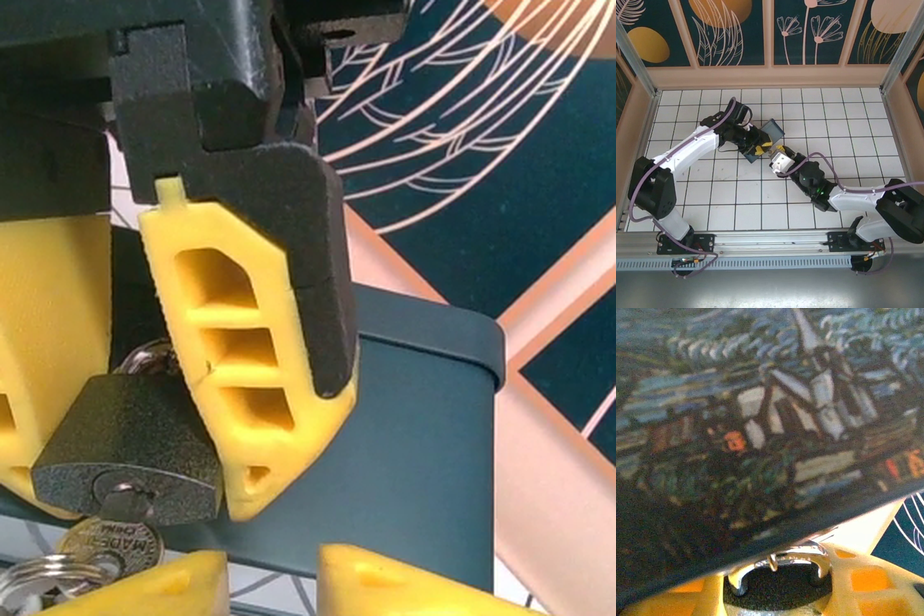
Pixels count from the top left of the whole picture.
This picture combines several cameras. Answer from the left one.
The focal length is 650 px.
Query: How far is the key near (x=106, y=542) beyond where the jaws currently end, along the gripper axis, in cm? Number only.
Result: 1.1
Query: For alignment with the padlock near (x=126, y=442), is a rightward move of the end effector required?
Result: No.
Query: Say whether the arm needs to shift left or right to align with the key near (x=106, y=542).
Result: left
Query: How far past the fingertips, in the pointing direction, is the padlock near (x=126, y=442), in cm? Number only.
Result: 2.2
